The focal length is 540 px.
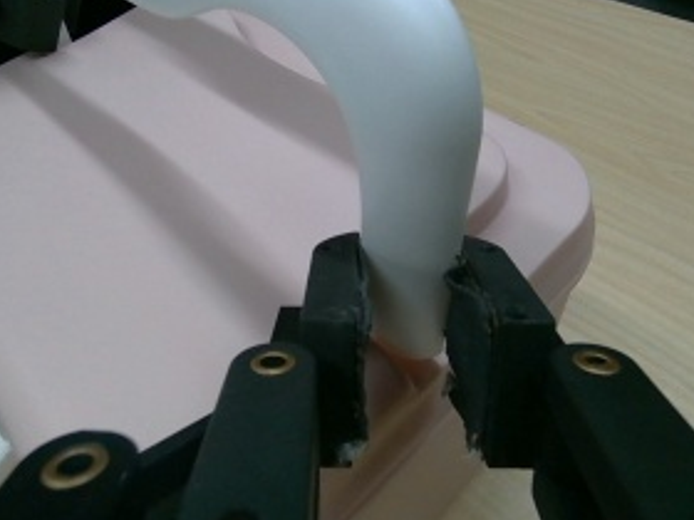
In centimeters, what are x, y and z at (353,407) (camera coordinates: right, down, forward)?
(0.1, 2.1, 7.7)

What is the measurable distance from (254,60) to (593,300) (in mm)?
209

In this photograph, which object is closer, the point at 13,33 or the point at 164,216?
the point at 164,216

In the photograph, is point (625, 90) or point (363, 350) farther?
point (625, 90)

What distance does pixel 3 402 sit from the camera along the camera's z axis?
115 millimetres

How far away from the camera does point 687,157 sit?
336mm

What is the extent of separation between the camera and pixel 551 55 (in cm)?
41.9

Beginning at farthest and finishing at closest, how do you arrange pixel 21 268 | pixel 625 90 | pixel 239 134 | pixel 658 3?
pixel 658 3 > pixel 625 90 > pixel 239 134 > pixel 21 268

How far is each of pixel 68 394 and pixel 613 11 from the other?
1.653ft

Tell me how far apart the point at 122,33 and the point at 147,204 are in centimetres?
9.3

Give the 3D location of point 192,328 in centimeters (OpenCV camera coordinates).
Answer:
(-3.4, 1.5, 11.8)

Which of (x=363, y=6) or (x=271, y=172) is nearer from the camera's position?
(x=363, y=6)

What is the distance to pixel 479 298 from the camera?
8.1cm

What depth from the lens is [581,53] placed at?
416 mm

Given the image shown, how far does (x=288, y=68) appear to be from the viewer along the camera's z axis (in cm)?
19.1

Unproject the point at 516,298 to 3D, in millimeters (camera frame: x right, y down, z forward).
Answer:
(25, 6, 79)

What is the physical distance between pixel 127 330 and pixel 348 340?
2.69 inches

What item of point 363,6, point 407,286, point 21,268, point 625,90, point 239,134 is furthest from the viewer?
point 625,90

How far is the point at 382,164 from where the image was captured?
8.1cm

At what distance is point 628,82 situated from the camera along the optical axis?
1.269 ft

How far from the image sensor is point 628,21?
17.14 inches

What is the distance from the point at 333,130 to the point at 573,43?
13.50 inches

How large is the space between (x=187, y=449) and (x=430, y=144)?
5.2cm
